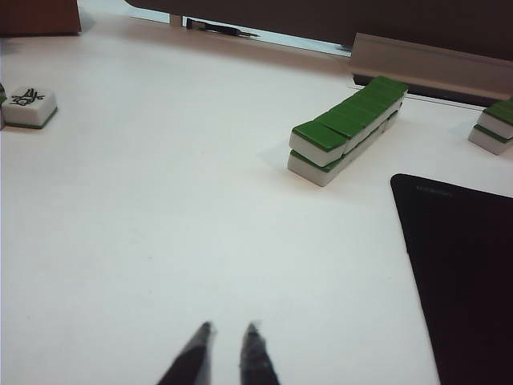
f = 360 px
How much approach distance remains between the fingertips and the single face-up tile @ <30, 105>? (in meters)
Approximately 0.273 meters.
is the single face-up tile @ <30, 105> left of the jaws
yes
